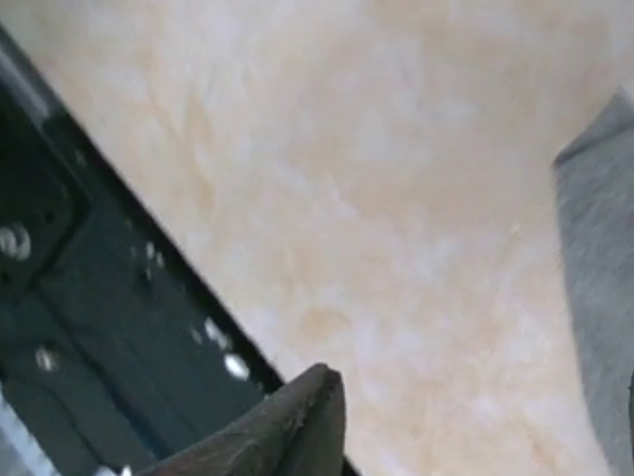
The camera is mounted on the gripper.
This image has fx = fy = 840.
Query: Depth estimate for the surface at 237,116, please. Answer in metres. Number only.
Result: 0.350
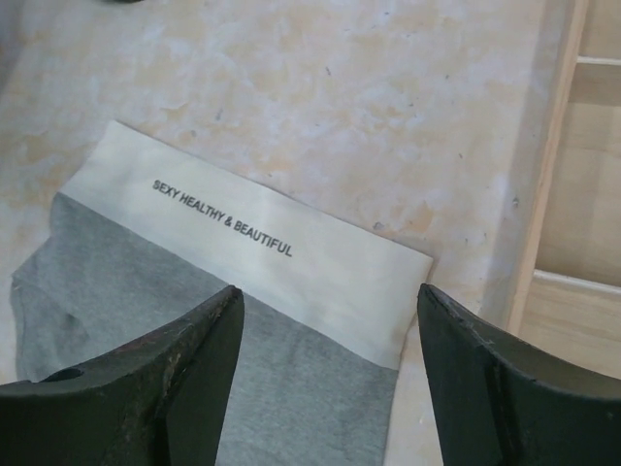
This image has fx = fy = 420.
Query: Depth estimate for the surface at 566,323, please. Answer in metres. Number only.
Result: 0.223
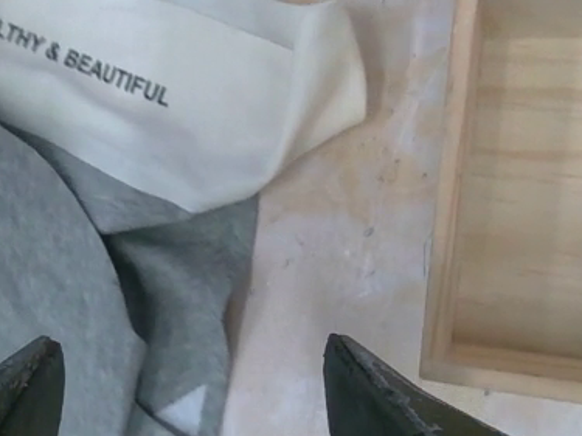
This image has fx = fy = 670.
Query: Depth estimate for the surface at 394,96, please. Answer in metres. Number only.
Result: 0.252
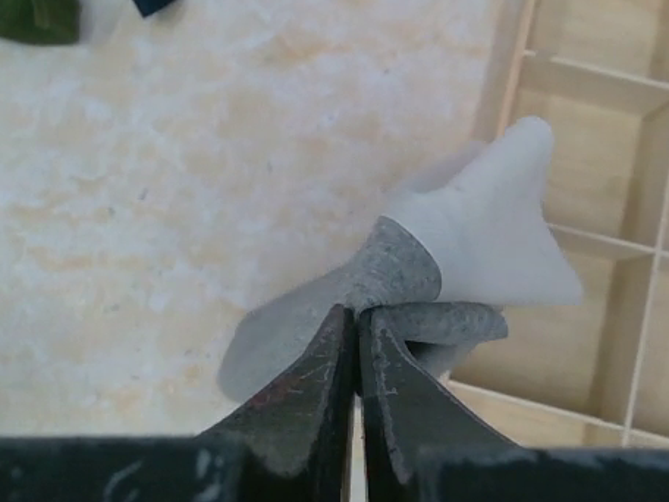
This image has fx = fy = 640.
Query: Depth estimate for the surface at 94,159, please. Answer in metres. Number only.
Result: 0.466
